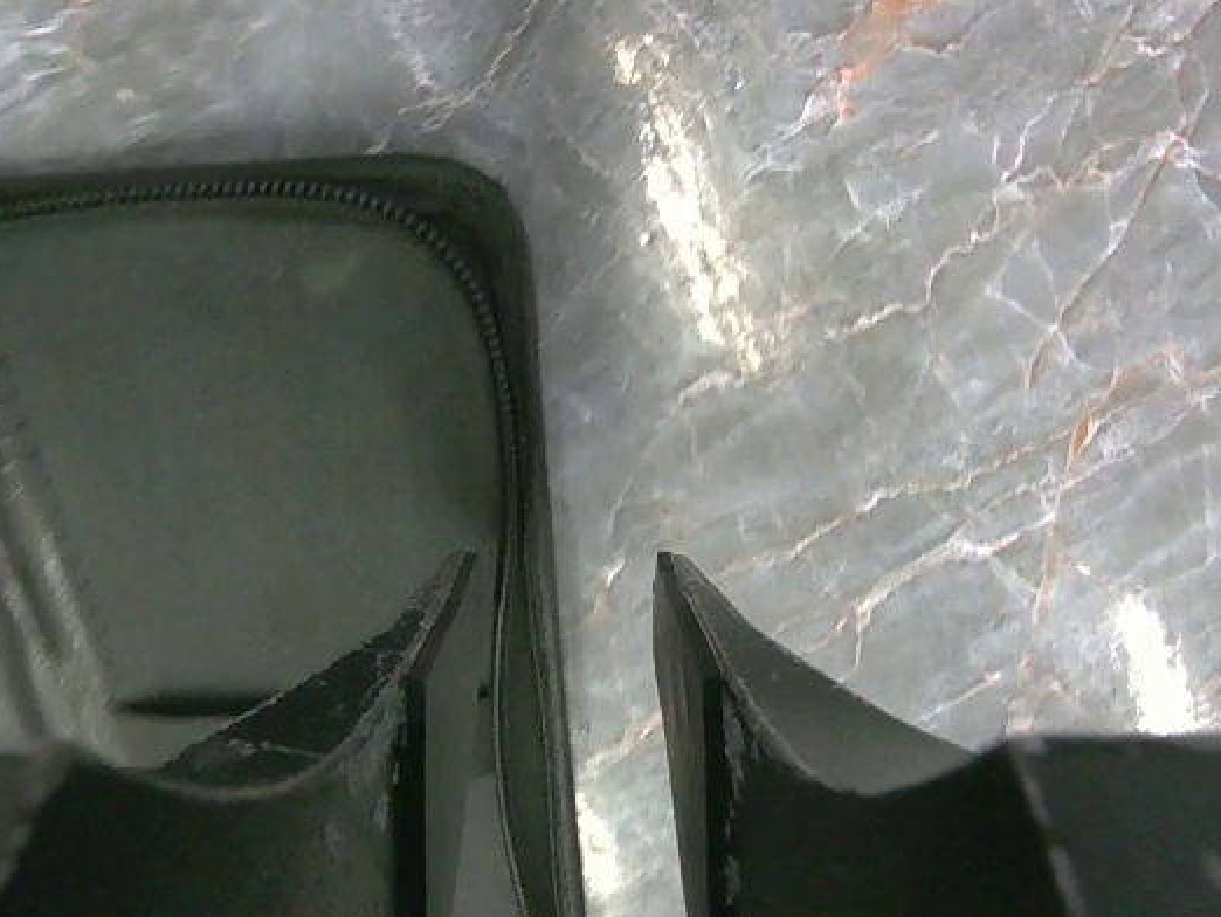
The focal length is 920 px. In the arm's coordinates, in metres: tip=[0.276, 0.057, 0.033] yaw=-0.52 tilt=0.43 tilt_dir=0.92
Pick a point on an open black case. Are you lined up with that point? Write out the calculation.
Open black case: pixel (211, 422)
Going straight down, the gripper lands at: (562, 509)
Gap right in the picture: about -0.060 m
Gap up in the picture: about 0.020 m
Picture right, in the arm's axes = (cos(yaw), sin(yaw)) = (cos(-0.52), sin(-0.52)) = (0.868, -0.497)
Picture up, in the arm's axes = (-sin(yaw), cos(yaw)) = (0.497, 0.868)
Move = gap right * picture right + gap up * picture up = -0.060 * (0.868, -0.497) + 0.020 * (0.497, 0.868) = (-0.042, 0.047) m
Target = tip + move = (0.276, 0.057) + (-0.042, 0.047) = (0.234, 0.104) m
Length of the move = sqrt((-0.042)^2 + 0.047^2) = 0.063 m
Lined up (within 0.02 m)? 0.063 >= 0.02, so no
